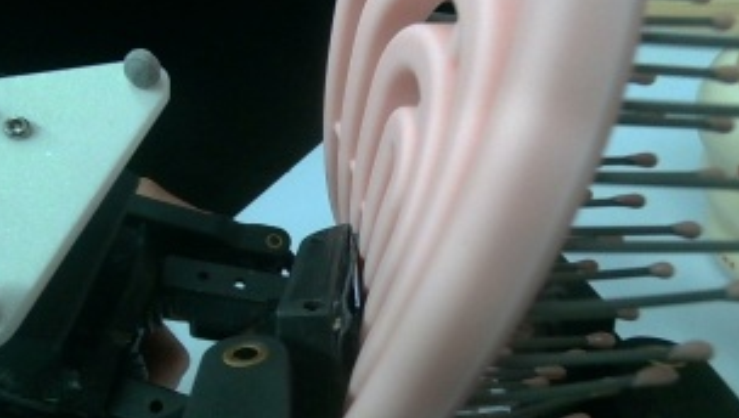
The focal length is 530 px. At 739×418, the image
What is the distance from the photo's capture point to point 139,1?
37.00 inches

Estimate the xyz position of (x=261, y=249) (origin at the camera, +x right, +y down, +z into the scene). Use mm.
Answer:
(-32, 12, 155)

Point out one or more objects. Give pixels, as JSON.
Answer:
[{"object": "bristle", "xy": [633, 244]}]

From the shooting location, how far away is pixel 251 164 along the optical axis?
1.179 m

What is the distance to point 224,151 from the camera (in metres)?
1.132

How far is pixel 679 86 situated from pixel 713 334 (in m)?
0.181

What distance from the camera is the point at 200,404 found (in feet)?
0.202

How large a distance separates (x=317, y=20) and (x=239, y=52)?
189 millimetres

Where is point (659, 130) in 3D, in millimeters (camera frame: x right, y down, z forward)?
(177, -48, 324)

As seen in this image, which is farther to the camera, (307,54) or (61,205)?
(307,54)

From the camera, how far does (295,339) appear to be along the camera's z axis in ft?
0.248

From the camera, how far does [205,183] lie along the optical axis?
1132mm

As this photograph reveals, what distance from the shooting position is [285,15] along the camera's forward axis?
1.104m

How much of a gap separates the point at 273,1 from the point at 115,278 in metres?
1.045

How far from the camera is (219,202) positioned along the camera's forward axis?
46.09 inches

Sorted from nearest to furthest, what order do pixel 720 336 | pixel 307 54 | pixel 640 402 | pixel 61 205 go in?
pixel 640 402 < pixel 61 205 < pixel 720 336 < pixel 307 54

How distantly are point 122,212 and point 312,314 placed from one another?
3.49 inches

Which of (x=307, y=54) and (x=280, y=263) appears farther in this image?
(x=307, y=54)
